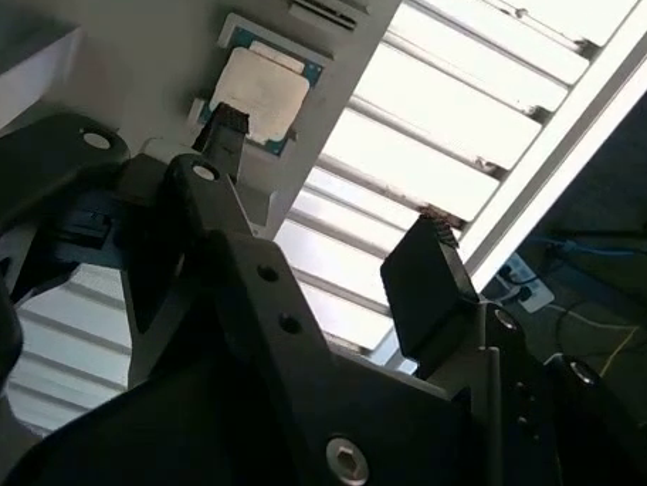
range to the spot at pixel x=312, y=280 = 37.4 centimetres
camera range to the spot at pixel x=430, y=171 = 33.2 centimetres
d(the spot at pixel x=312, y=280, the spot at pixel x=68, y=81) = 19.0 centimetres
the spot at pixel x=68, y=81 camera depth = 29.0 centimetres
